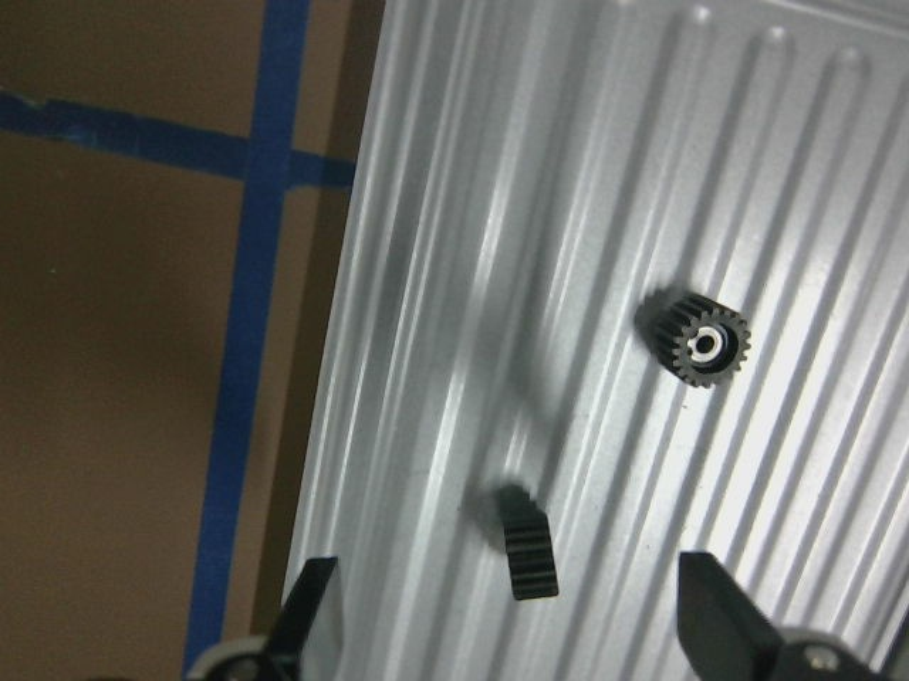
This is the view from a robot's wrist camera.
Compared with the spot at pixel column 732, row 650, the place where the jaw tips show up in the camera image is higher.
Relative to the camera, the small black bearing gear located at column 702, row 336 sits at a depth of 6.5 inches.
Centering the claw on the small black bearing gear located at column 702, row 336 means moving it 2.0 inches to the right and 2.3 inches up.
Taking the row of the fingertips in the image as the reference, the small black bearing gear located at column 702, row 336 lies above it.
